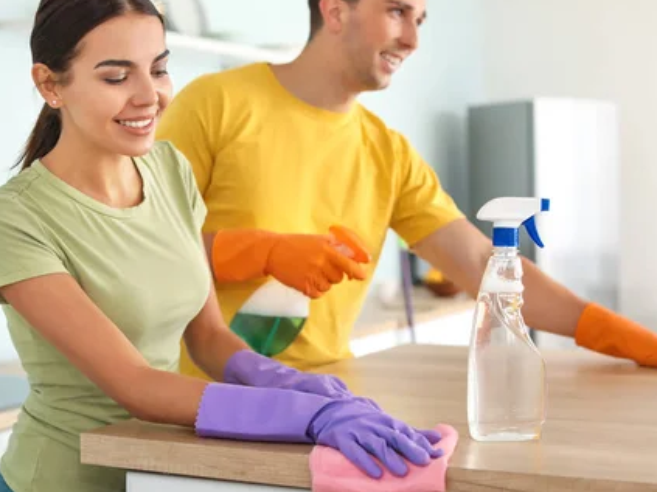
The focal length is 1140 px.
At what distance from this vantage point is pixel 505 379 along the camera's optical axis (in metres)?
1.29

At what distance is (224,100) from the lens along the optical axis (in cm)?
215

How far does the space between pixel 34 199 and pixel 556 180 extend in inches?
165

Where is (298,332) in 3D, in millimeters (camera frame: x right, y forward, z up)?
(-50, 1950, -148)

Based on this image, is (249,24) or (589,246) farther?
(589,246)

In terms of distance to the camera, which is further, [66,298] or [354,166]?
[354,166]

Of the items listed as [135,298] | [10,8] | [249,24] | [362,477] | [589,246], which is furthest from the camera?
[589,246]

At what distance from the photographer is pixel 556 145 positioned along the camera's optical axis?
5.37 meters

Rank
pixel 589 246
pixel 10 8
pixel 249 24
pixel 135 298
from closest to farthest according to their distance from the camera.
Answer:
pixel 135 298, pixel 10 8, pixel 249 24, pixel 589 246

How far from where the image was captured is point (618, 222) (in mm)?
5830

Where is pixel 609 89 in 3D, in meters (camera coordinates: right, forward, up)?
(1.47, 5.92, 0.82)

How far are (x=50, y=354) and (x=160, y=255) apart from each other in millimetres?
189

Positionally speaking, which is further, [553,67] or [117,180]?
[553,67]

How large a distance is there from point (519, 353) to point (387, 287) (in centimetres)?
322

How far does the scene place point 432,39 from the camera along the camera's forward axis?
18.2 ft

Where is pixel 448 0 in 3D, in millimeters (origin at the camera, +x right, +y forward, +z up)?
(605, 5731, 1241)

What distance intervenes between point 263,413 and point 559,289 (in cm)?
88

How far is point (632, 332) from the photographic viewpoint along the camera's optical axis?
1858mm

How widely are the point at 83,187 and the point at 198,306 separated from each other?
9.0 inches

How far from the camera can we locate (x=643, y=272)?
5.88m

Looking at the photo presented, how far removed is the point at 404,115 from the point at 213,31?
1.56 metres

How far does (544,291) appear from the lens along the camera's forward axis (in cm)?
203

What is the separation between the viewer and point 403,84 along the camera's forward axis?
5.13 metres
